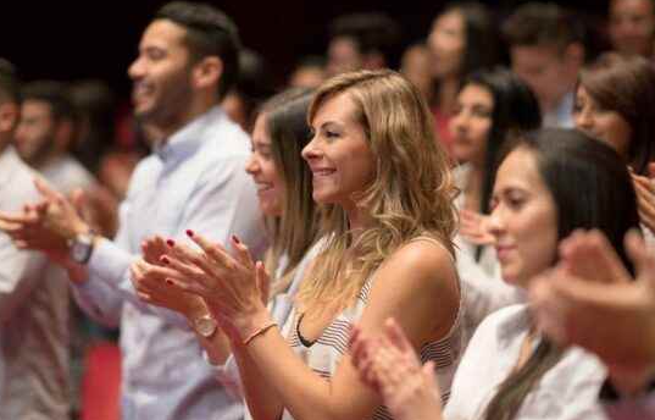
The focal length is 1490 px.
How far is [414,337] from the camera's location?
2.43 metres

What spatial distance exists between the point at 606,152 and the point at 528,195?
13 centimetres

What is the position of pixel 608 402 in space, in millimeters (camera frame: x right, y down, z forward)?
(326, 223, 1741)

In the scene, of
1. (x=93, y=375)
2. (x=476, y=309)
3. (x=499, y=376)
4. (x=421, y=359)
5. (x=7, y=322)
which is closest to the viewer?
(x=499, y=376)

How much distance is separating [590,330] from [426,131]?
102 centimetres

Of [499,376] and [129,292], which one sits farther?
[129,292]

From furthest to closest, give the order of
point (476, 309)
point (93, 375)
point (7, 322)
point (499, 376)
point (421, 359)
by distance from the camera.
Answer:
point (93, 375)
point (7, 322)
point (476, 309)
point (421, 359)
point (499, 376)

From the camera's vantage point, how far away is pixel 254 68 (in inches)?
207

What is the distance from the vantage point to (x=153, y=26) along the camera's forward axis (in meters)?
3.86

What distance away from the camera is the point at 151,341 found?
3.48m

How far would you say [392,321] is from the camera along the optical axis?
2.07 m

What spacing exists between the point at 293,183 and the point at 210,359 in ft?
1.30

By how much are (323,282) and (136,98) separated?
4.39 ft

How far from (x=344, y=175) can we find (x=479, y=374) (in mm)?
560

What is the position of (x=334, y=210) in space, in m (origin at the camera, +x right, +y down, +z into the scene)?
(0.01, 0.00, 2.80)

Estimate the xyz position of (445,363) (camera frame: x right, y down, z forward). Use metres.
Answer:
(0.20, 0.26, 2.58)

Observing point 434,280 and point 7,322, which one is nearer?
point 434,280

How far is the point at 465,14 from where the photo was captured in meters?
5.68

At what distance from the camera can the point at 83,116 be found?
7179 mm

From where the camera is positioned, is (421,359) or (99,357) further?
(99,357)

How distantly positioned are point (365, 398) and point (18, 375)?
168 centimetres

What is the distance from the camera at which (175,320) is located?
11.2 ft

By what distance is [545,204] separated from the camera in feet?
6.75
